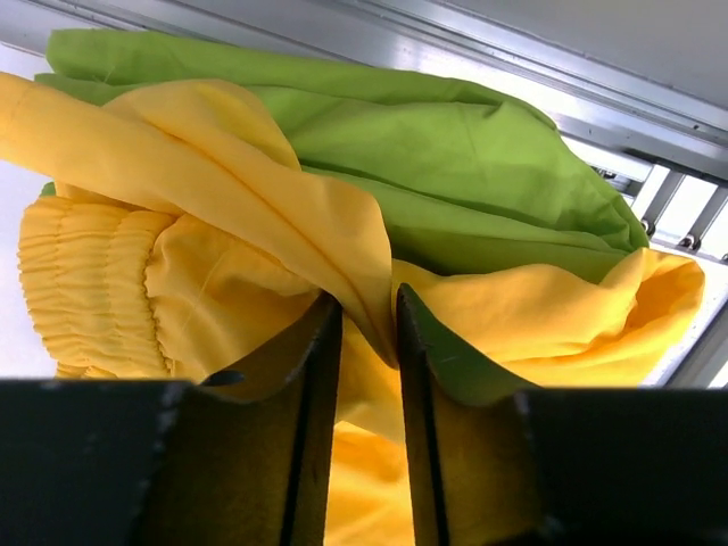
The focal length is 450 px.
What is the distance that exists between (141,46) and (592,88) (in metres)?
0.21

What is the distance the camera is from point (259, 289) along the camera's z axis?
171 millimetres

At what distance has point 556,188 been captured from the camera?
0.20 m

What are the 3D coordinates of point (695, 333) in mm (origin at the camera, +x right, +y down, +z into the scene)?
(188, 38, 263)

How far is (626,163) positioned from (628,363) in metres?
0.10

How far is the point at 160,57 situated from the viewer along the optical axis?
0.20 m

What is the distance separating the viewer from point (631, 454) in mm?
37

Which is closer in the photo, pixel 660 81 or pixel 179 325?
pixel 179 325

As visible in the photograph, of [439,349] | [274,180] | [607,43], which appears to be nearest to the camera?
[439,349]

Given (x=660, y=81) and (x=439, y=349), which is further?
(x=660, y=81)

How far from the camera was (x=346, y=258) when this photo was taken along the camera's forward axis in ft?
0.51

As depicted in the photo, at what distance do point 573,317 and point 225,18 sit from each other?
0.647 ft

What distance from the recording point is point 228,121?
16.3 cm

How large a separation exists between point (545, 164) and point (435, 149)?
0.05 metres

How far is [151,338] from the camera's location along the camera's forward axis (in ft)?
0.57

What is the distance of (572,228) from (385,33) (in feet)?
0.41

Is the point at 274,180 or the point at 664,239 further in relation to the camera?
the point at 664,239

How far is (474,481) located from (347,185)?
11.8 centimetres

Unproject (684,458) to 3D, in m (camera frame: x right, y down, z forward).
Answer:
(0.025, 0.015, 0.036)

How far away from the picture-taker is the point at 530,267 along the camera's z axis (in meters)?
0.18

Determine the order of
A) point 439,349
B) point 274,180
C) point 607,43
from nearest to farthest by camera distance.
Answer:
point 439,349 → point 274,180 → point 607,43

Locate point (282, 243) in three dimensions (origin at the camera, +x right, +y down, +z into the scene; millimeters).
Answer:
(-30, -8, 159)

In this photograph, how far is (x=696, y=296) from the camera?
193 mm
